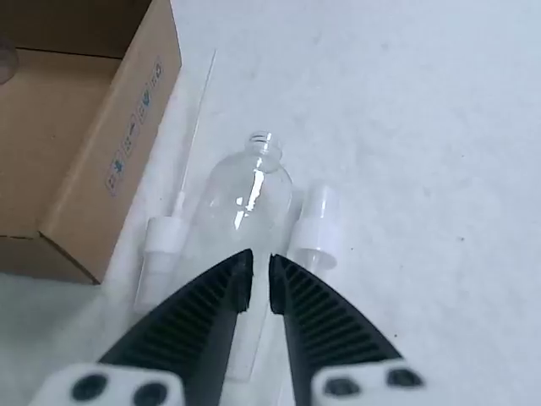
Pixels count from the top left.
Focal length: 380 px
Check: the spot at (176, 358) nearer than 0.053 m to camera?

No

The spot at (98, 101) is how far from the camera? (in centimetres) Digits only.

25.0

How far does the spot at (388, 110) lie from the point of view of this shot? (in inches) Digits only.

10.1

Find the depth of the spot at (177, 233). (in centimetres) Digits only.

19.1

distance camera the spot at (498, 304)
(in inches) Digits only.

7.5

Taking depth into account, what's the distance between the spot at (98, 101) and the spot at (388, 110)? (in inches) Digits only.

7.5

